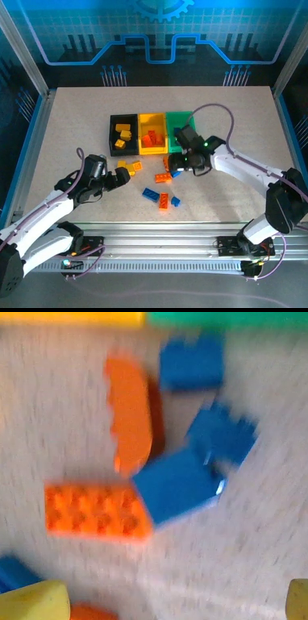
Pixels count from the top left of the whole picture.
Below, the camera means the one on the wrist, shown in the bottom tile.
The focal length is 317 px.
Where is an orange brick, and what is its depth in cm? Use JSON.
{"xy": [98, 511], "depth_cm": 18.5}
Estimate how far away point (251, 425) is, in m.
0.156
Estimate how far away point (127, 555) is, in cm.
20.6
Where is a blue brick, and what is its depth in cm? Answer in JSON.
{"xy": [175, 483], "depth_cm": 16.2}
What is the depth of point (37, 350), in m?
0.203
